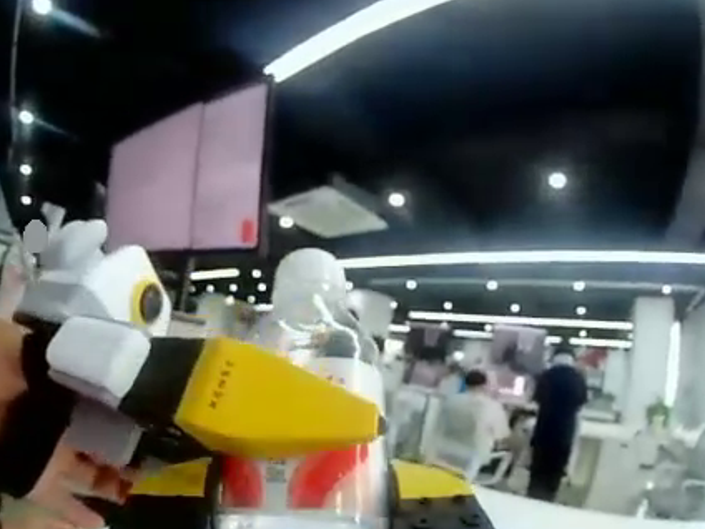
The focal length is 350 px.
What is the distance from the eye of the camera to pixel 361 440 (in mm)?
75

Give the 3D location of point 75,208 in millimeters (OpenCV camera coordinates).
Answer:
(-3593, -886, 3592)

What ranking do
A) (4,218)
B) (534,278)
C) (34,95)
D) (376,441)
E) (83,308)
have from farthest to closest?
(534,278), (4,218), (34,95), (83,308), (376,441)

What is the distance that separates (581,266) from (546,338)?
7.377 ft

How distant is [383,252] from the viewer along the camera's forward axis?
518.2cm

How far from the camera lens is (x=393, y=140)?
2974 millimetres

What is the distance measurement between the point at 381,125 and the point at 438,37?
103.9cm

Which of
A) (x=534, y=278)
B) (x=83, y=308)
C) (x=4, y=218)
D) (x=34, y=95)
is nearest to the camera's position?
(x=83, y=308)

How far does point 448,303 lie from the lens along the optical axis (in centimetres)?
588.9

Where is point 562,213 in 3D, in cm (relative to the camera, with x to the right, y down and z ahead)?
(232.2, -61.9, 336.7)

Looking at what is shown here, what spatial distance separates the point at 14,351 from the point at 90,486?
0.077 meters

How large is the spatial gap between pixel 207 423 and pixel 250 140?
0.602 m

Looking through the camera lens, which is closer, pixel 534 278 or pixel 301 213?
pixel 301 213

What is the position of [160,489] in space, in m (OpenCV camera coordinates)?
(-0.048, 0.058, 0.067)

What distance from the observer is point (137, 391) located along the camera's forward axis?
2.89 inches

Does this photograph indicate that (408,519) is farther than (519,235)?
No

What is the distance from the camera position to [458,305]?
583.1 cm

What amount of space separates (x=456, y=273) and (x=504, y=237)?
54.94 inches

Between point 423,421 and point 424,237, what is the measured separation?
2353 millimetres

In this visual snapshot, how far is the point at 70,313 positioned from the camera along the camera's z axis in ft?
0.360

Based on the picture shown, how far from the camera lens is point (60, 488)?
9.2 cm

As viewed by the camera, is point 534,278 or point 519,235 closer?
point 519,235

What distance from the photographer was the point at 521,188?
3200 mm
